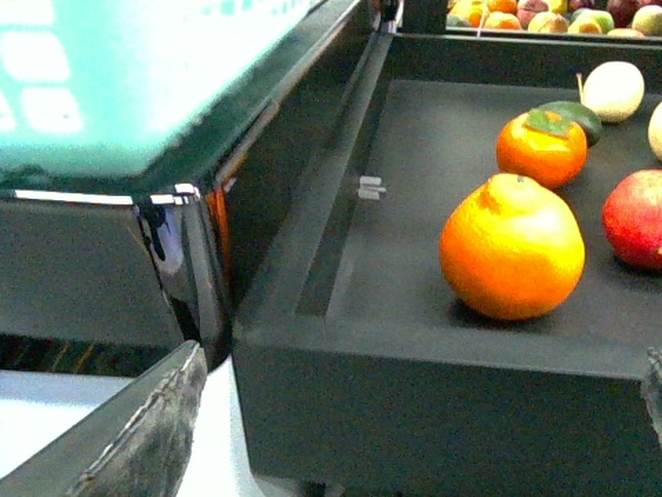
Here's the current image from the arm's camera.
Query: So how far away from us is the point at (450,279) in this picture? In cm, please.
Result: ~35.3 centimetres
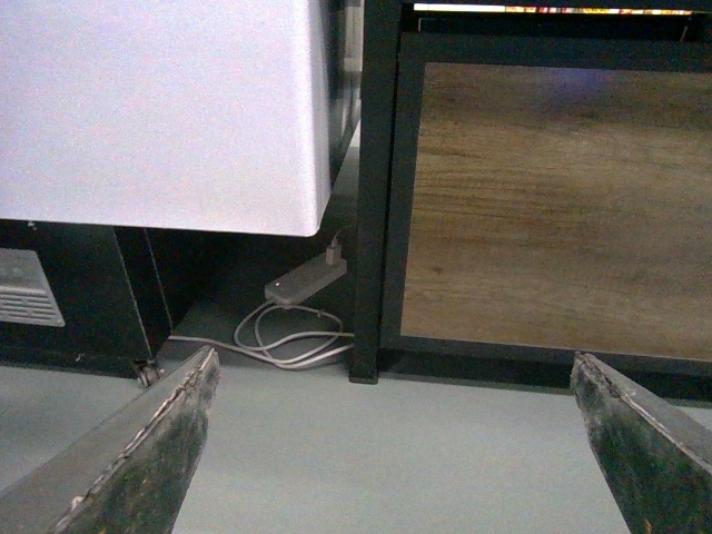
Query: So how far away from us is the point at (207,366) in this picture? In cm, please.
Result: ~9.3 centimetres
